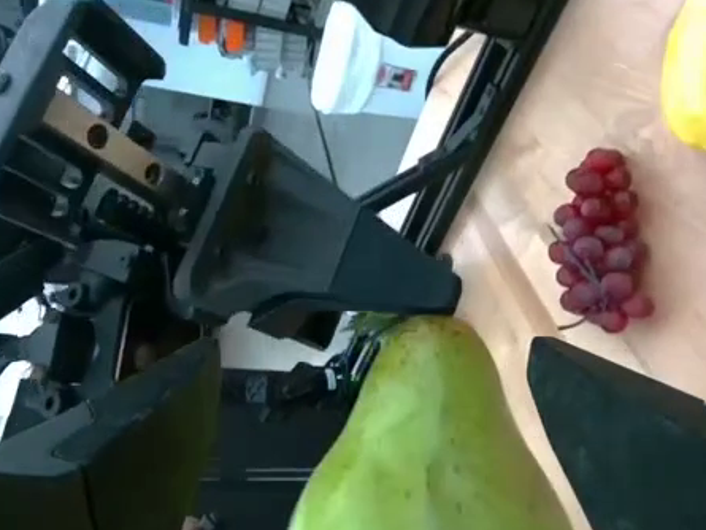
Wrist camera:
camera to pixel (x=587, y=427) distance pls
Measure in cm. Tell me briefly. Relative to the camera, pixel (x=587, y=427) sits at a depth of 8.8 cm.
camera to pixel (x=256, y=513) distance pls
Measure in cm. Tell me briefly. Relative to the camera, pixel (x=256, y=513) sits at a depth of 206.0 cm.
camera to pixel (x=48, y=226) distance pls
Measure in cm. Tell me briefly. Relative to the camera, pixel (x=48, y=226) sits at a depth of 12.4 cm.
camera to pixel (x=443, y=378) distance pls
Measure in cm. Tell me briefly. Relative to the camera, pixel (x=443, y=378) sits at a depth of 13.2 cm.
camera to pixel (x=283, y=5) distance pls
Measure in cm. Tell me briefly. Relative to the camera, pixel (x=283, y=5) sits at a depth of 228.3 cm.
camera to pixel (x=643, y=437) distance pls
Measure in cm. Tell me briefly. Relative to the camera, pixel (x=643, y=437) sits at a depth of 7.5 cm.
